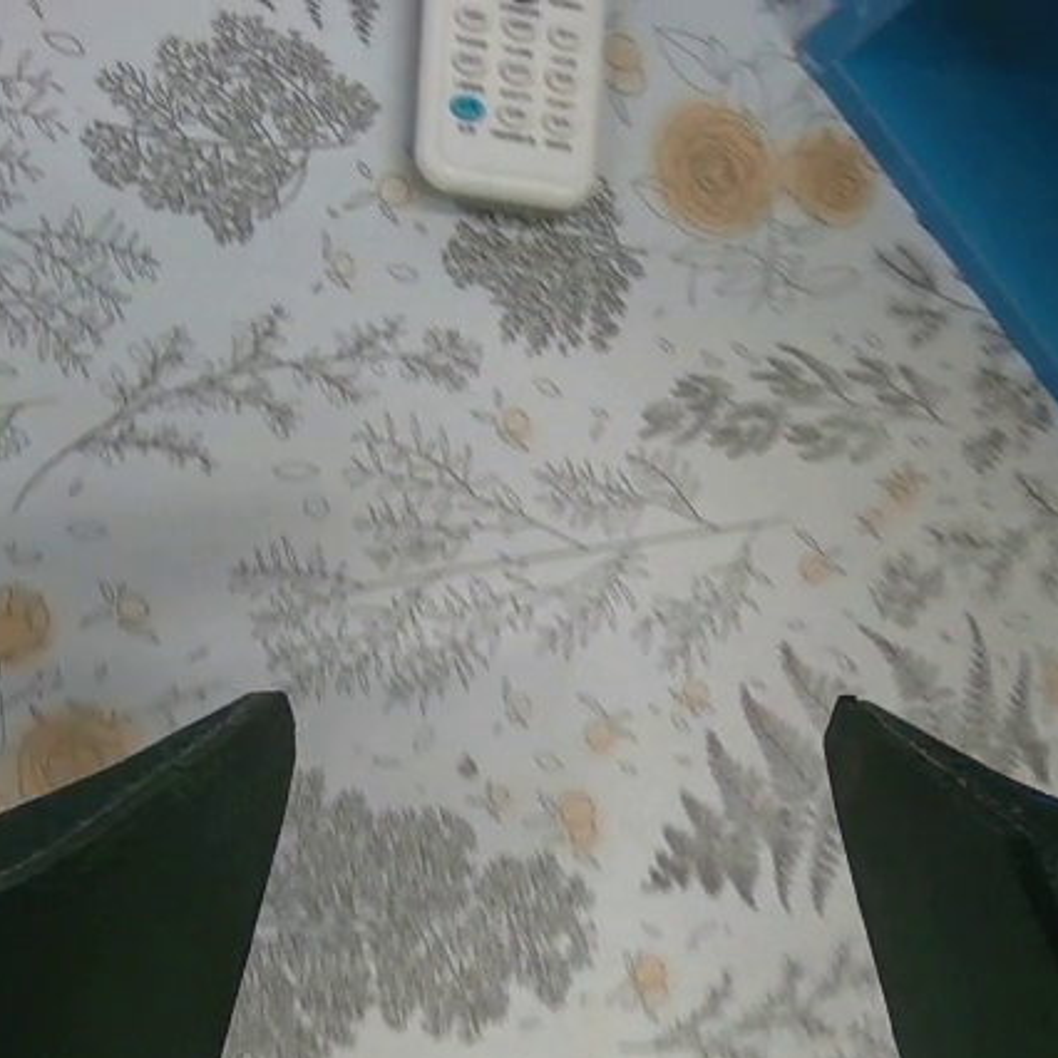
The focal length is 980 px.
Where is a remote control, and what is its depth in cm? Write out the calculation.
Location: (507, 68)
Endpoints: (420, 97), (599, 106)
Size in pixels = √((599 - 420)² + (106 - 97)²) = 179 px
True size ≈ 4.8 cm
Depth = focal length · true size / size in pixels = 980 · 4.8 / 179 = 26.3 cm
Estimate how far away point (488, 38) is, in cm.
25.4
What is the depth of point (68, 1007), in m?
0.084
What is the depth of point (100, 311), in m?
0.251
